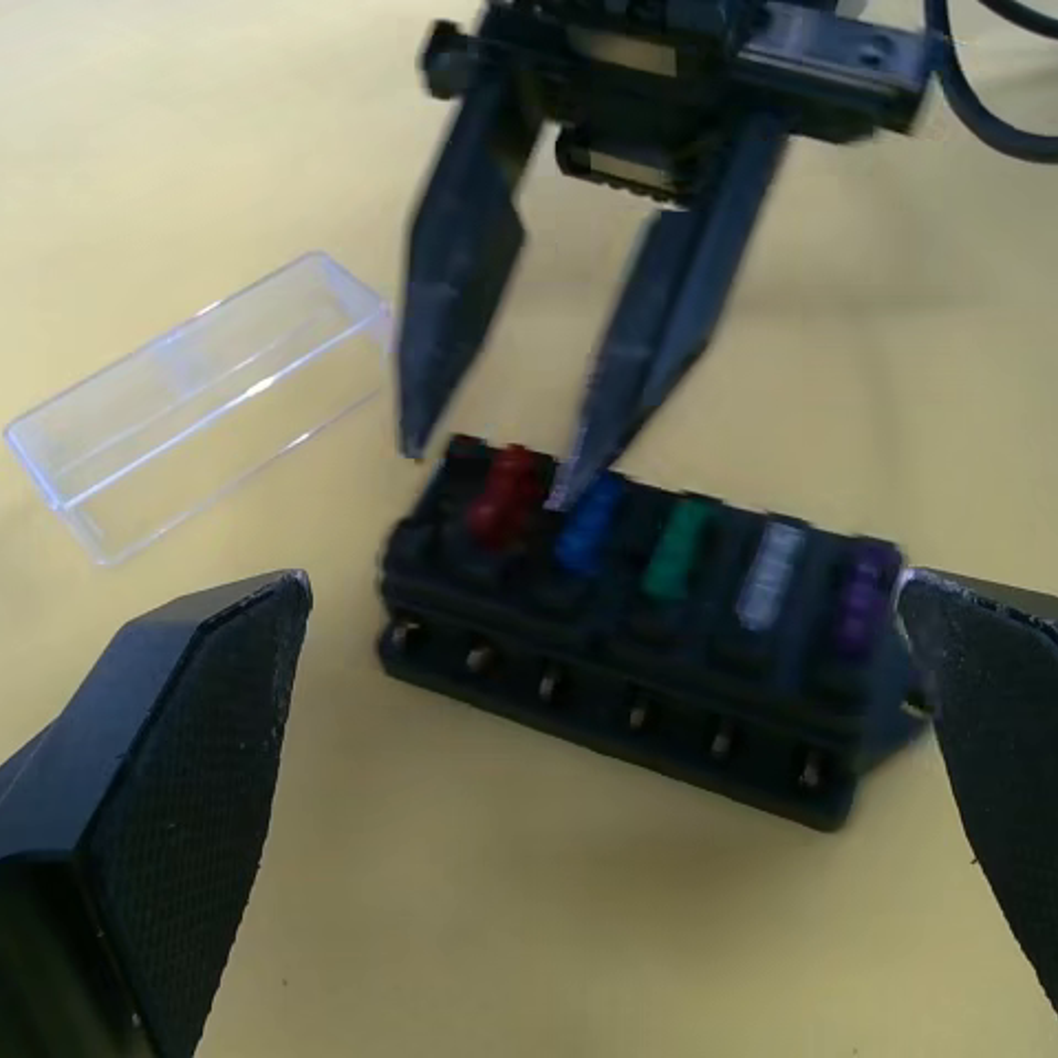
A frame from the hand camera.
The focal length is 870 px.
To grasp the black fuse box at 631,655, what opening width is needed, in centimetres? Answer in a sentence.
In reality, the black fuse box at 631,655 is 5.0 cm wide.
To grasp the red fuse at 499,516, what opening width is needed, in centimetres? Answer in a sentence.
In reality, the red fuse at 499,516 is 1.0 cm wide.
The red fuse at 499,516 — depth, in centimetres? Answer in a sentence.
In camera coordinates, the red fuse at 499,516 has a depth of 16.5 cm.
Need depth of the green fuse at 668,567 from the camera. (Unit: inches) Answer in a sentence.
Along the camera's viewing axis, the green fuse at 668,567 is 6.2 in out.
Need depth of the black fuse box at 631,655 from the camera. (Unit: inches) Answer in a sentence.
Along the camera's viewing axis, the black fuse box at 631,655 is 6.2 in out.
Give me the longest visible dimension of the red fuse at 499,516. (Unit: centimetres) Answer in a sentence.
Tip to tip, the red fuse at 499,516 measures about 2.0 cm.
